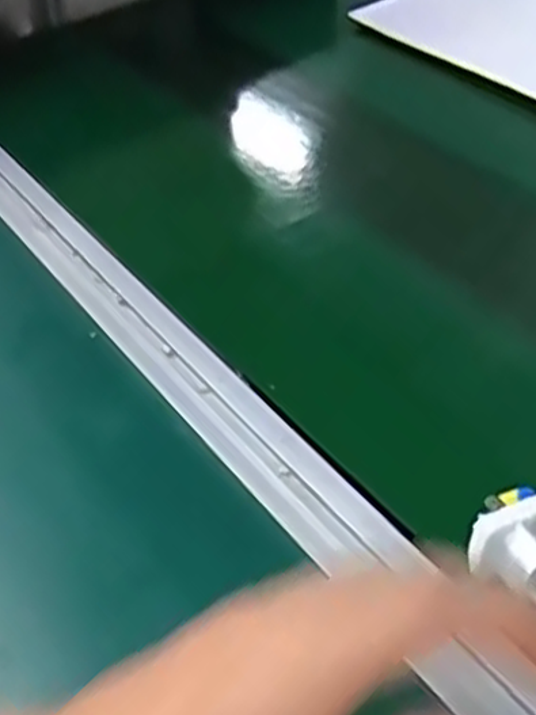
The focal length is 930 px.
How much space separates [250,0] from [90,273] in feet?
1.73

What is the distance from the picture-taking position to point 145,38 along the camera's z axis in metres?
1.19

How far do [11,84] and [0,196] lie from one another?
13.48 inches

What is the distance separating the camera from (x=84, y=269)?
1.985ft

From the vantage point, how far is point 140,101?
46.77 inches

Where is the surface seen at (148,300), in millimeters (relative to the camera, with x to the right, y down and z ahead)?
(-77, -36, 591)

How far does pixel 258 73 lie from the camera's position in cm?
106.9

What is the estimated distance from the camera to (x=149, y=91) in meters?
1.21

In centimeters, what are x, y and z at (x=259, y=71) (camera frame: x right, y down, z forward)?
(-1.1, -32.7, 107.0)

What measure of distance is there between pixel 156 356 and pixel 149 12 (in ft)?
2.60

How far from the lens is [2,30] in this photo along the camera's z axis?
3.433ft

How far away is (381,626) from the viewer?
253mm

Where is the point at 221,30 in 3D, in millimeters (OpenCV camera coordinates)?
(-52, -361, 1032)

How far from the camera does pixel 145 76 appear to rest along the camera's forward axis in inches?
47.54

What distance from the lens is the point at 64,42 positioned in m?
1.12
